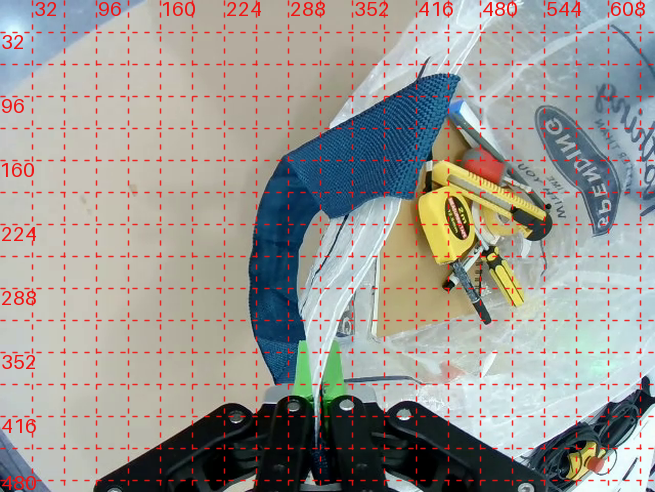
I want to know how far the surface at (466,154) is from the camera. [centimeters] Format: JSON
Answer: {"result_cm": 22.6}
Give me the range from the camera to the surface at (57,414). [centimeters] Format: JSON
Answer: {"result_cm": 33.3}
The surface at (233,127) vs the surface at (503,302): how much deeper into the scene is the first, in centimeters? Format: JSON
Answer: {"result_cm": 6.6}
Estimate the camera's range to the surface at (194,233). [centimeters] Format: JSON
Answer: {"result_cm": 34.8}
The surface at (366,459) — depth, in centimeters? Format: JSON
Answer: {"result_cm": 7.9}
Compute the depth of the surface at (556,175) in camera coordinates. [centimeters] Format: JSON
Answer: {"result_cm": 22.2}
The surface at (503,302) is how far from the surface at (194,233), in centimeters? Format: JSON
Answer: {"result_cm": 29.0}
